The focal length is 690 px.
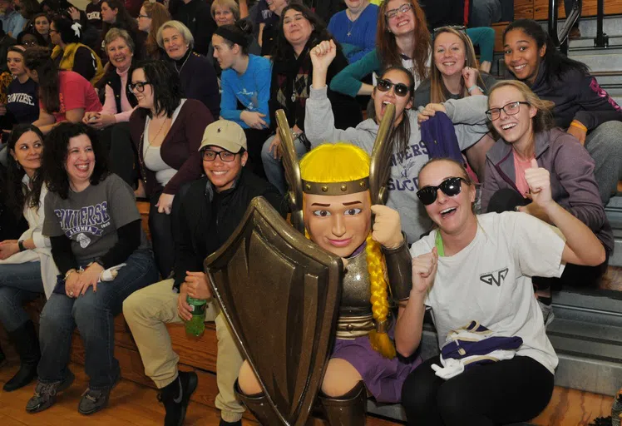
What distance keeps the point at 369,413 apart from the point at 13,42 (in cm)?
611

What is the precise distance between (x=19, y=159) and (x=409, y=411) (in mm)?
2891

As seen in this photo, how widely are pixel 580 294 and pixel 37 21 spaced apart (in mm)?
5984

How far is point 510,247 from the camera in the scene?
2232mm

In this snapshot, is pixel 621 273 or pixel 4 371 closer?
pixel 621 273

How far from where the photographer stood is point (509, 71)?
3564mm

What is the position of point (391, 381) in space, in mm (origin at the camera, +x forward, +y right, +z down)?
(2363, 273, 573)

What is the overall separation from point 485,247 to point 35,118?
4.21 m

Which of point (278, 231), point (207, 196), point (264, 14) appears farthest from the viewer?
point (264, 14)

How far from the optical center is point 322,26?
3.69m

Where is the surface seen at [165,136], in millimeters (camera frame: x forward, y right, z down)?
(3787, -792, -415)

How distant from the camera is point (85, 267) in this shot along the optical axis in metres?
3.57

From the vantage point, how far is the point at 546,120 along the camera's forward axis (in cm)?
268

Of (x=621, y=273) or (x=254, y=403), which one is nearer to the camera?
(x=254, y=403)

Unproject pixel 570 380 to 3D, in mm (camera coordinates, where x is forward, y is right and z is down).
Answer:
(2496, 935, 603)

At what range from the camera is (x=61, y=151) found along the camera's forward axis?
352cm

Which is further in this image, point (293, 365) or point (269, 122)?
point (269, 122)

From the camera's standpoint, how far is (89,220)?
3512mm

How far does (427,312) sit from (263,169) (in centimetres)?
151

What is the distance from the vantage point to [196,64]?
14.8ft

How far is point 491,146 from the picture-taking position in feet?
10.2

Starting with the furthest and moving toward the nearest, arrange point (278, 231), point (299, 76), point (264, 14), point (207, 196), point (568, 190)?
point (264, 14)
point (299, 76)
point (207, 196)
point (568, 190)
point (278, 231)

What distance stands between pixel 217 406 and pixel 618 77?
297 cm
